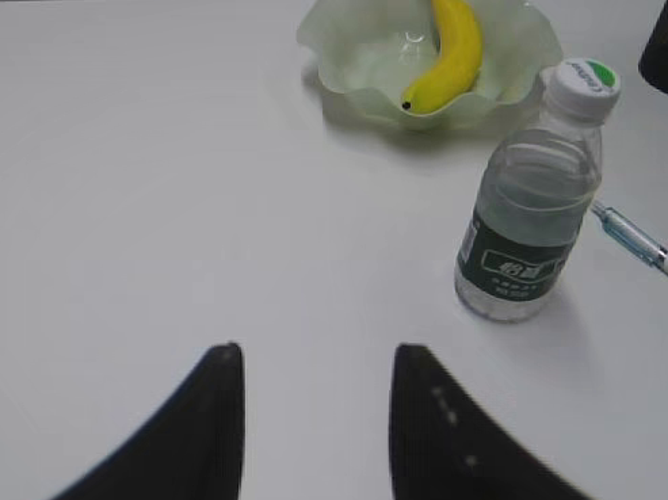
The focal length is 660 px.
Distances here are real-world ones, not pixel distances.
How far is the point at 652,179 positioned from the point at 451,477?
50.3 cm

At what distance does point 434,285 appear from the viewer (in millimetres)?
447

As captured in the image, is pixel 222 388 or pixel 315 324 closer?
pixel 222 388

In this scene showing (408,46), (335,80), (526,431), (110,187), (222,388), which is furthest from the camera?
(408,46)

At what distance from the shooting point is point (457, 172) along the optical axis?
0.519 metres

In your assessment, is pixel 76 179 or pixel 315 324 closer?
pixel 315 324

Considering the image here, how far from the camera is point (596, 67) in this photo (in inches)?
12.57

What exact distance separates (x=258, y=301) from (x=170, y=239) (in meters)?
0.084

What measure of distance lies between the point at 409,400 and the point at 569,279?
0.382m

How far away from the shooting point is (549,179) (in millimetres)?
341

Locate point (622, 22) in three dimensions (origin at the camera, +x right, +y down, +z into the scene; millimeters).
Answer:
(286, -227, 671)

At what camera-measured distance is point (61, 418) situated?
37.6cm

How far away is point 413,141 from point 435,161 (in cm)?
2.8

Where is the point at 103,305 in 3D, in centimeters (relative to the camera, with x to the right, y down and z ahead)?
(-14.8, 3.6, 42.5)

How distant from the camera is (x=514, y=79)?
1.850 ft

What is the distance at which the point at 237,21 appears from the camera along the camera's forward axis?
2.142ft

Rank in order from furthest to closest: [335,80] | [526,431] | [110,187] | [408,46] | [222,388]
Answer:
1. [408,46]
2. [335,80]
3. [110,187]
4. [526,431]
5. [222,388]

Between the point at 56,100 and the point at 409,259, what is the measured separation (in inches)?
13.21

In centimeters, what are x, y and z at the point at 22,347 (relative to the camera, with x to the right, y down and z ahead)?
(-19.0, 5.9, 40.3)

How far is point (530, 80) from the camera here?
0.526 meters

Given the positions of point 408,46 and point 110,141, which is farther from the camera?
point 408,46

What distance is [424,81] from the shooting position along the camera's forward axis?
51.8cm

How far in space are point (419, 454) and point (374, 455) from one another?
0.933ft
